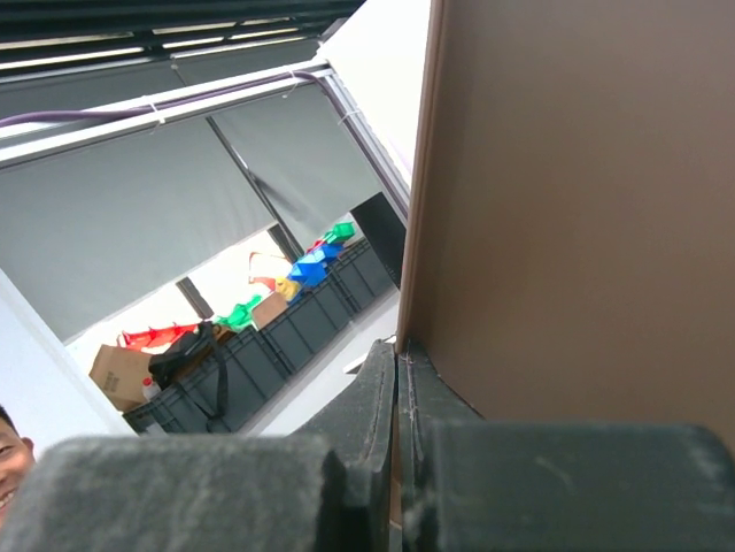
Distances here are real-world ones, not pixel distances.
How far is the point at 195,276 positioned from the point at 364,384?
3083 mm

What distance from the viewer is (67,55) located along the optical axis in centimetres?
263.2

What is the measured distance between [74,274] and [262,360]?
101.3 centimetres

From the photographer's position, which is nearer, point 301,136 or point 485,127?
point 485,127

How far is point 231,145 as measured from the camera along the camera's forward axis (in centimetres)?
351.1

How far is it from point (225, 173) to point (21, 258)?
4.325 ft

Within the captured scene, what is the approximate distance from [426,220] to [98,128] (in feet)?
1.646

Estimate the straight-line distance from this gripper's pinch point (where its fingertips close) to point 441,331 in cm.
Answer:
1.5

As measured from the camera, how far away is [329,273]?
10.546ft

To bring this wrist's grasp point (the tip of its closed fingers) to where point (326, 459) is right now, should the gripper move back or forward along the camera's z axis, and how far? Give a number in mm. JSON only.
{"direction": "back", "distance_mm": 112}

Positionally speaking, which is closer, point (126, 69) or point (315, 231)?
point (126, 69)

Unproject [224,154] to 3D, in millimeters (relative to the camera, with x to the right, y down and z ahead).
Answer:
(-959, -820, 3455)

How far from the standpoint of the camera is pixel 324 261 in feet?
10.684

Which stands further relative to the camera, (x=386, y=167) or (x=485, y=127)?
(x=386, y=167)

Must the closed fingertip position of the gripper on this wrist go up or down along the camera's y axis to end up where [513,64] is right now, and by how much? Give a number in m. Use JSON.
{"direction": "up", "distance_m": 0.080}

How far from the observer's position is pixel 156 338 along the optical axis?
265.2cm

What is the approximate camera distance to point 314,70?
2.636 ft

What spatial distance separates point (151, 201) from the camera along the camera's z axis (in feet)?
9.769

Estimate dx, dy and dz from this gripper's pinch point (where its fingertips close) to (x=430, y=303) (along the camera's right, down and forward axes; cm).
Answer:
(0.9, -1.2, 0.3)

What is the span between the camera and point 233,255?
3.239m

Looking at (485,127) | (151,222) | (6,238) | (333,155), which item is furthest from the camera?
(333,155)

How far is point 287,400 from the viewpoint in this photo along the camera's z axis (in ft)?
8.418

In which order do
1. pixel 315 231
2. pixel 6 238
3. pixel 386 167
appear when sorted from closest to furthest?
pixel 386 167 → pixel 6 238 → pixel 315 231

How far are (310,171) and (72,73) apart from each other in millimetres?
1620

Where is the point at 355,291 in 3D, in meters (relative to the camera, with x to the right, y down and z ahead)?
(-0.072, 0.102, 3.286)

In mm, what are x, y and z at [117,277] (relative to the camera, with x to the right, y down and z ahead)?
(-1297, 9, 2694)

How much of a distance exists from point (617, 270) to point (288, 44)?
3.978 meters
